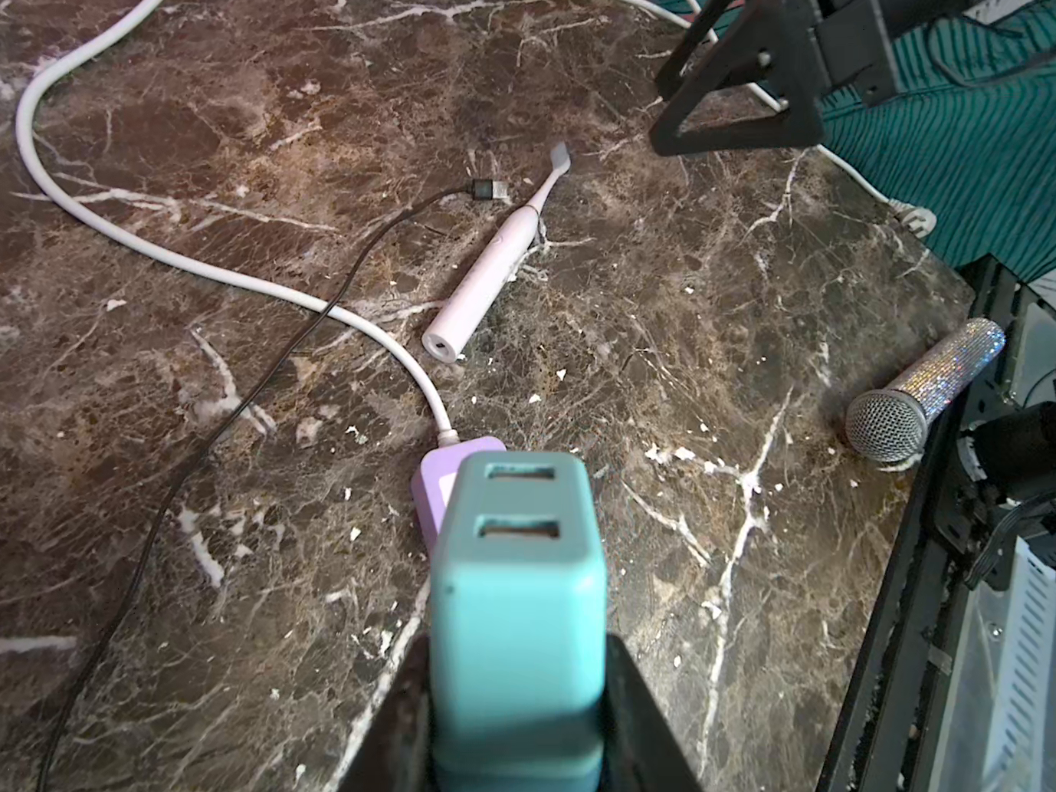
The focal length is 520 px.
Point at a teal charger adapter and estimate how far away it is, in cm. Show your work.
Pixel: (516, 619)
Endpoints: (430, 639), (604, 642)
Apparent size = √((604 − 430)² + (642 − 639)²) = 174 px
True size ≈ 2.5 cm
Depth = focal length × true size / apparent size = 520 × 2.5 / 174 = 7.5 cm
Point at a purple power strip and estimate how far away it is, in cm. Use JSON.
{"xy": [435, 474], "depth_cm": 26.3}
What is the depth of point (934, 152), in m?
0.598
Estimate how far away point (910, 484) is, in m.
0.412
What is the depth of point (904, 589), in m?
0.371
